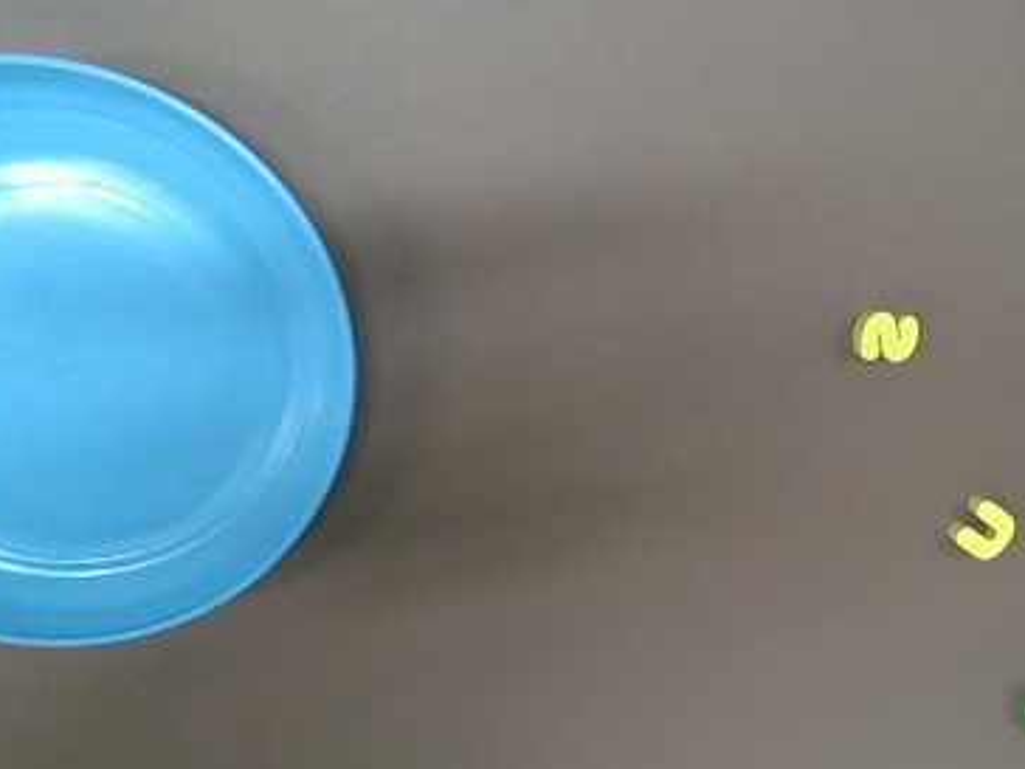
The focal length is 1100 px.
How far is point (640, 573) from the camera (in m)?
0.446
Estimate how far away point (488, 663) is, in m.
0.443
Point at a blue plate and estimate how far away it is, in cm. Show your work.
Position in the image: (23, 328)
Edge pixels: (25, 57), (25, 640)
Span in the image = 640 - 57 = 583 px
True span: about 19.5 cm
Depth = focal length * true span / span in the image = 1100 * 19.5 / 583 = 36.8 cm
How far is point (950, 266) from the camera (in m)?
0.436
